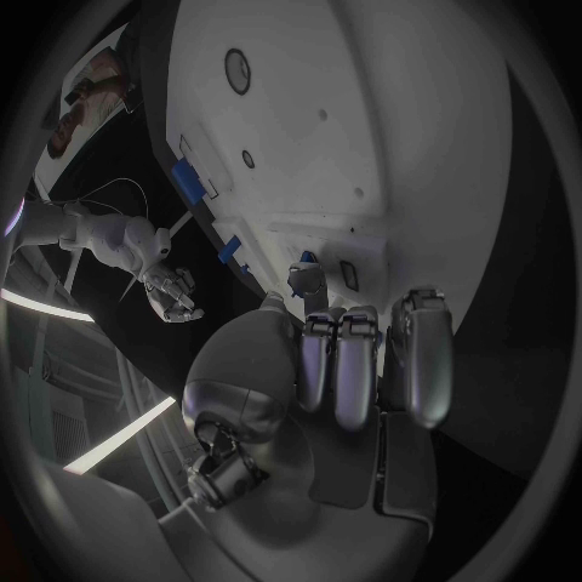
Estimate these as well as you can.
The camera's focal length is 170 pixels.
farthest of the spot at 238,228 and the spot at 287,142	the spot at 238,228
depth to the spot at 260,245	0.23 m
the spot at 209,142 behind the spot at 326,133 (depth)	0.07 m
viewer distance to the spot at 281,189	0.10 m
